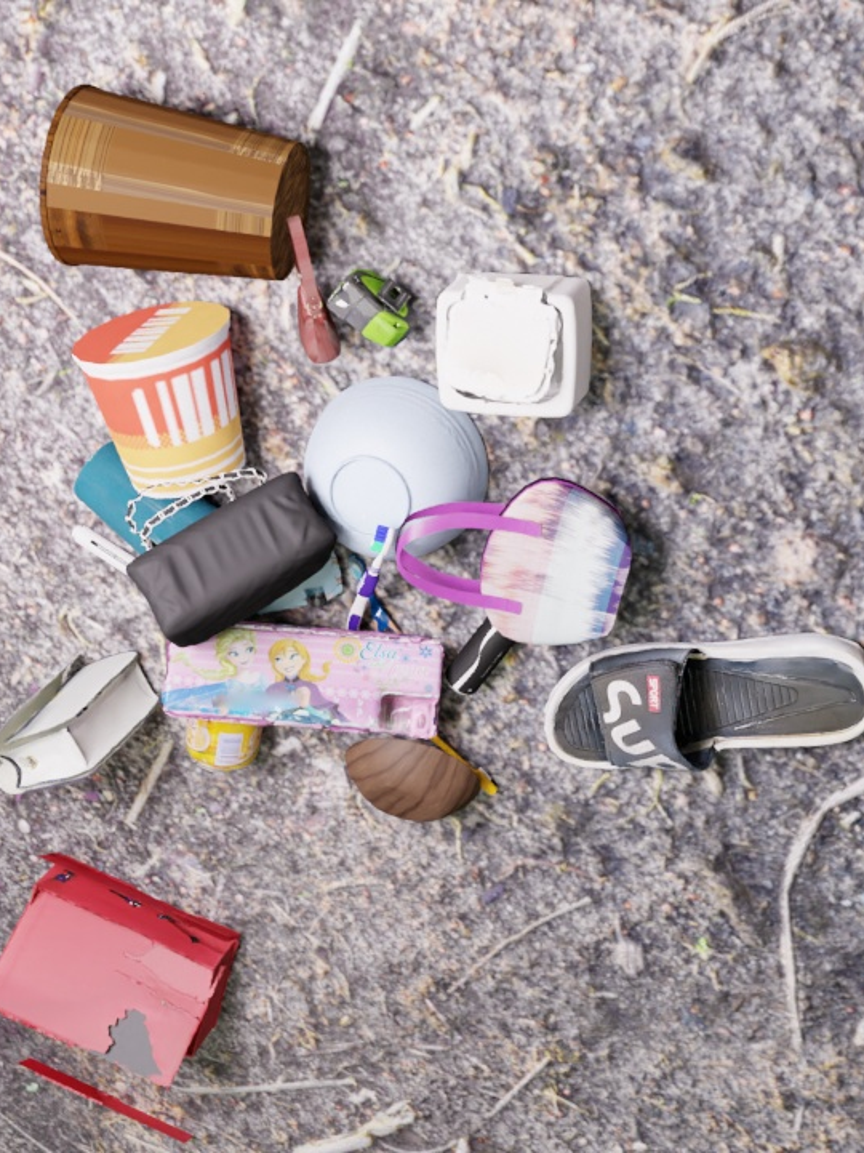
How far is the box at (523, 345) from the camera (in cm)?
105.5
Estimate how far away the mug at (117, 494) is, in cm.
123.6
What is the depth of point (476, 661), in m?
1.186
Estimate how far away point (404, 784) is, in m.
1.233
